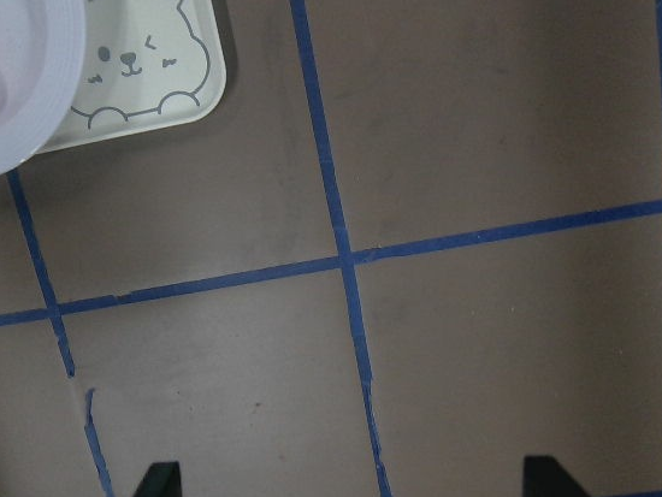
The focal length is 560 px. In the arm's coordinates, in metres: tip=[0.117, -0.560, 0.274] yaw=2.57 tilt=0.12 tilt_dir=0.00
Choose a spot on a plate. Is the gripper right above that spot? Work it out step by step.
Plate: at (17, 31)
Spot straight below the gripper: (359, 281)
Error right in the image: about -0.245 m
Error up in the image: about 0.188 m
Image right, in the arm's axes = (cos(yaw), sin(yaw)) = (cos(2.57), sin(2.57)) = (-0.841, 0.541)
Image up, in the arm's axes = (-sin(yaw), cos(yaw)) = (-0.541, -0.841)
Move = error right * image right + error up * image up = -0.245 * (-0.841, 0.541) + 0.188 * (-0.541, -0.841) = (0.104, -0.291) m
New position = tip + move = (0.117, -0.560) + (0.104, -0.291) = (0.221, -0.851) m
Distance to move = sqrt(0.104^2 + (-0.291)^2) = 0.309 m
Lined up (within 0.02 m)? 0.309 >= 0.02, so no
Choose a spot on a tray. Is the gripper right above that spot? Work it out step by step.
Tray: at (153, 70)
Spot straight below the gripper: (359, 281)
Error right in the image: about -0.146 m
Error up in the image: about 0.158 m
Image right, in the arm's axes = (cos(yaw), sin(yaw)) = (cos(2.57), sin(2.57)) = (-0.841, 0.541)
Image up, in the arm's axes = (-sin(yaw), cos(yaw)) = (-0.541, -0.841)
Move = error right * image right + error up * image up = -0.146 * (-0.841, 0.541) + 0.158 * (-0.541, -0.841) = (0.037, -0.212) m
New position = tip + move = (0.117, -0.560) + (0.037, -0.212) = (0.154, -0.772) m
Distance to move = sqrt(0.037^2 + (-0.212)^2) = 0.215 m
Lined up (within 0.02 m)? 0.215 >= 0.02, so no
